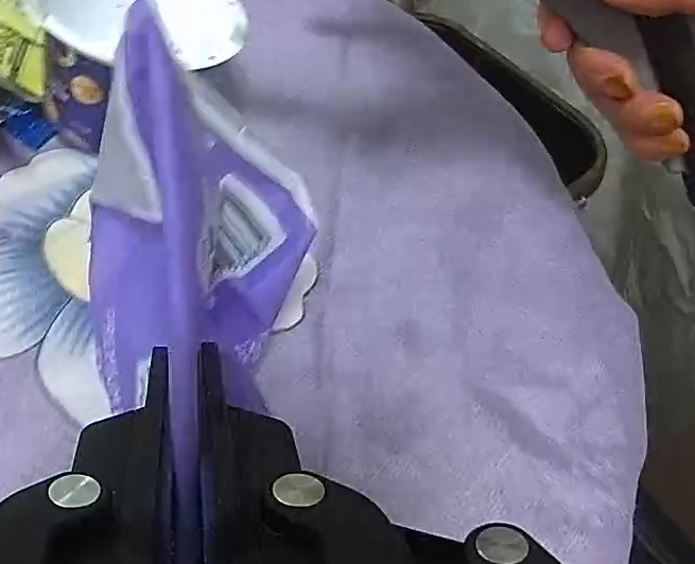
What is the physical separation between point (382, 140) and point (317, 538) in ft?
0.774

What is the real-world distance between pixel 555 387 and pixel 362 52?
0.205 meters

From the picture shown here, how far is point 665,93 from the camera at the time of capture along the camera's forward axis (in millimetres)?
201

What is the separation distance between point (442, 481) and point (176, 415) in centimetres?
12.3

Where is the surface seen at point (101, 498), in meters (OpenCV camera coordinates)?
(-0.029, 0.028, 0.075)

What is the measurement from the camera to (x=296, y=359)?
213 millimetres

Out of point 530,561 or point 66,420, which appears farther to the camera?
point 66,420

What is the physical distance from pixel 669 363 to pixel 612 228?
0.166 metres

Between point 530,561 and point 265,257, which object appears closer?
point 530,561

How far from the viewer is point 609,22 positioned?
195 millimetres

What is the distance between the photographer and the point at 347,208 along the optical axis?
10.19 inches

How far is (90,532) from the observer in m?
0.072

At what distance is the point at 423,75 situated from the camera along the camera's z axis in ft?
1.083

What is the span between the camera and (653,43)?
0.194 m

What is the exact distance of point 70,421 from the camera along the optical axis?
0.606 feet

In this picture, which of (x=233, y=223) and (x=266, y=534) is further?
(x=233, y=223)

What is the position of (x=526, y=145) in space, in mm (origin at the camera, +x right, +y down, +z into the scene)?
(90, -63, 307)

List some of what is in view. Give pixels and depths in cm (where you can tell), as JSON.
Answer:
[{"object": "purple flowered tablecloth", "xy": [449, 284], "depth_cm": 24.2}, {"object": "purple wrapper", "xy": [184, 178]}]
